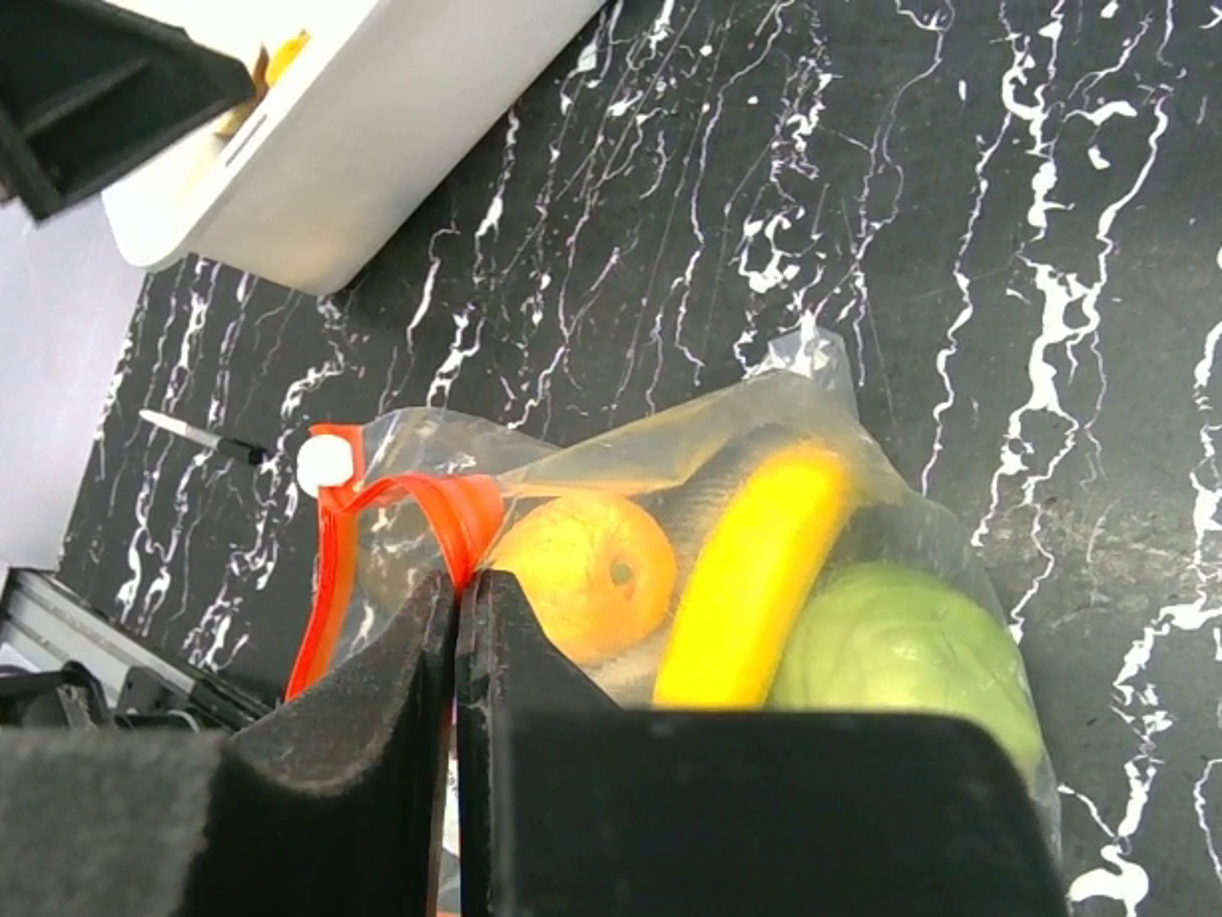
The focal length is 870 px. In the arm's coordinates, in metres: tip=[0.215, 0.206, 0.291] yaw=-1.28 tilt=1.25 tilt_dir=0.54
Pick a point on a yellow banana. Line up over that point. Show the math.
Yellow banana: pixel (774, 533)
Spot straight below the gripper: (746, 649)
Error right in the picture ≈ 0.009 m
Error up in the picture ≈ 0.036 m
Picture right, in the arm's axes = (cos(yaw), sin(yaw)) = (cos(-1.28), sin(-1.28)) = (0.287, -0.958)
Picture up, in the arm's axes = (-sin(yaw), cos(yaw)) = (0.958, 0.287)
Move = error right × picture right + error up × picture up = 0.009 × (0.287, -0.958) + 0.036 × (0.958, 0.287) = (0.037, 0.002) m
Goal = tip + move = (0.215, 0.206) + (0.037, 0.002) = (0.252, 0.208) m
Distance to move = √(0.037² + 0.002²) = 0.037 m
Lined up before the move (within 0.02 m)? 0.037 ≥ 0.02, so no
